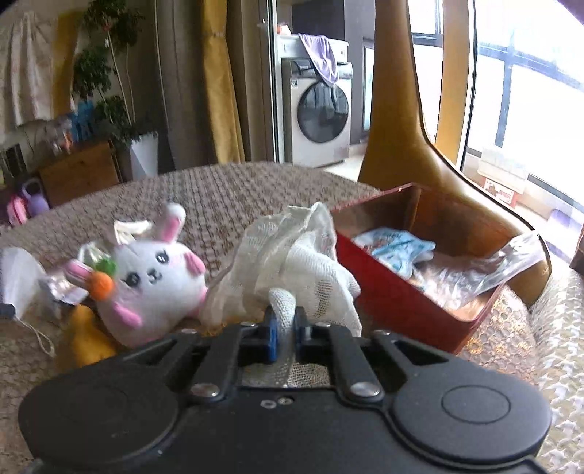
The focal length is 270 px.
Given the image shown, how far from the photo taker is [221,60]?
47.55 inches

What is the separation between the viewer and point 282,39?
1.263 m

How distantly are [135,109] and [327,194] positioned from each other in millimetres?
1608

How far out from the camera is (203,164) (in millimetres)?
1633

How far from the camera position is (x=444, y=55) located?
1.855ft

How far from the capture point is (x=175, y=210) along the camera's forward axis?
205mm

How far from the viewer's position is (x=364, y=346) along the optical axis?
0.296 feet

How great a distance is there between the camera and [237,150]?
1.538 meters

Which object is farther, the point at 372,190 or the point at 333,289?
the point at 372,190

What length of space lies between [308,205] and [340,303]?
0.950 feet

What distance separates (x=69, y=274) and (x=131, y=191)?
1.317 feet

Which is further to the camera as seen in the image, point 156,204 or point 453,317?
point 156,204

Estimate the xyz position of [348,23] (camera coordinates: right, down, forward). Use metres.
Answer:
(0.464, -1.690, 1.468)

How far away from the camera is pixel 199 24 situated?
3.571ft

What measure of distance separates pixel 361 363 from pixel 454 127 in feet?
2.881

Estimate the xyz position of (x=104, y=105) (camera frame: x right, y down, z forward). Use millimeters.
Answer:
(-1128, -890, 1223)

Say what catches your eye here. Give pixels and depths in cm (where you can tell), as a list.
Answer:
- open red box (394,303): 20.0 cm
- carrot (101,286): 16.7 cm
- light blue packet (398,247): 28.0 cm
- bunched white mesh cloth (292,262)

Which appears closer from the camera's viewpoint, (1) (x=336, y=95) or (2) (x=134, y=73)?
(2) (x=134, y=73)
